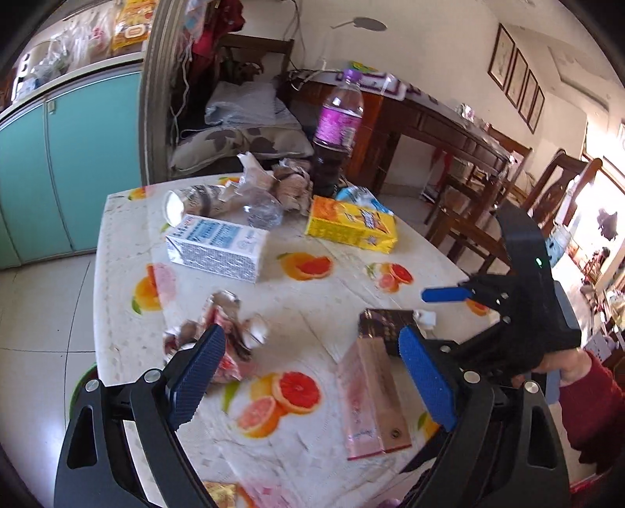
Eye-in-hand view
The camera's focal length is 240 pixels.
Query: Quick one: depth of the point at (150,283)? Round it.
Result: Roughly 22 cm from the viewpoint.
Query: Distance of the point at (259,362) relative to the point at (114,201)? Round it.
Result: My estimate is 37 cm.
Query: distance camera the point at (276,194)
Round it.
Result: Its depth is about 34 cm.
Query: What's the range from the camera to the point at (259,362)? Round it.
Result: Around 19 cm.
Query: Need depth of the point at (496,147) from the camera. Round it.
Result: The depth is 69 cm.
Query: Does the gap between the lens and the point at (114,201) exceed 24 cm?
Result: Yes.
